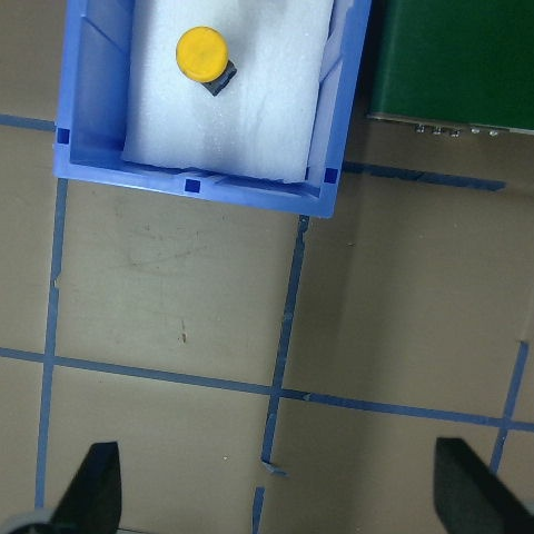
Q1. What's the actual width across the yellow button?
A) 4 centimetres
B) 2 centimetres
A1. A) 4 centimetres

